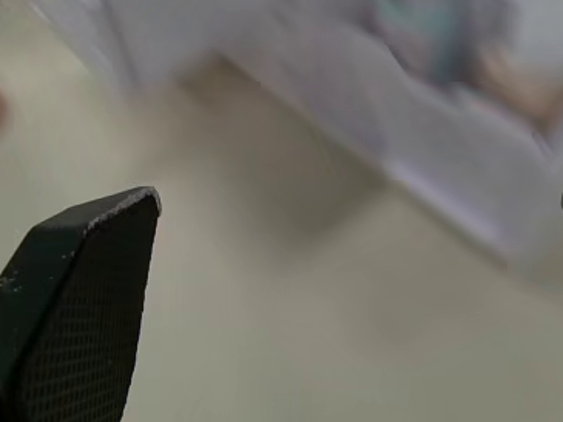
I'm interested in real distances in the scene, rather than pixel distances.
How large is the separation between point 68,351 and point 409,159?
0.21m

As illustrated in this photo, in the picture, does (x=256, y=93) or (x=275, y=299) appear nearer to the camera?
(x=275, y=299)

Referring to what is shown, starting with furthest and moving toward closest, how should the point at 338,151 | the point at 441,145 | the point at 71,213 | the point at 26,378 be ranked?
the point at 338,151 > the point at 441,145 > the point at 71,213 > the point at 26,378

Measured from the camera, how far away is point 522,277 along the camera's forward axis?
0.786 feet

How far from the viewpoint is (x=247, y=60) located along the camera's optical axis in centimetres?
30.8

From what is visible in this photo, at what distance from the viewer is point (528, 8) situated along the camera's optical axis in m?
0.19

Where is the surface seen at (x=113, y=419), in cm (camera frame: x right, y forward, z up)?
(-2.1, 8.1, -2.6)

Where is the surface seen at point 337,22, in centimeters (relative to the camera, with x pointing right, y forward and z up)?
(2.3, 24.7, 7.8)

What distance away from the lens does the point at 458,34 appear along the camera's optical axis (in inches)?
8.81

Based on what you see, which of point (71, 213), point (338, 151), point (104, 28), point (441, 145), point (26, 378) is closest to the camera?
point (26, 378)

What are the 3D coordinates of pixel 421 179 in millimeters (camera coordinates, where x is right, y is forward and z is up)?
(60, 260, 14)

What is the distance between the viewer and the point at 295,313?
0.792ft

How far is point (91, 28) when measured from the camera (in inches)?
7.86

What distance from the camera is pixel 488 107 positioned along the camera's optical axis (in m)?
0.21

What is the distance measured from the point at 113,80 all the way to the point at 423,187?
0.435ft

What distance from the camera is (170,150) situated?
301mm

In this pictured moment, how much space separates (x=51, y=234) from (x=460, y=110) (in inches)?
6.85

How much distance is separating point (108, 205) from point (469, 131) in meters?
0.16

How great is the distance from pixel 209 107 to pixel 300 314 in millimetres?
128

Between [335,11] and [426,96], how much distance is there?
0.06 metres

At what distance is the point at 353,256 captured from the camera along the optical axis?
0.26m

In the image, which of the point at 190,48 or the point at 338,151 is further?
the point at 338,151

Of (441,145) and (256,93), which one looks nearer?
(441,145)
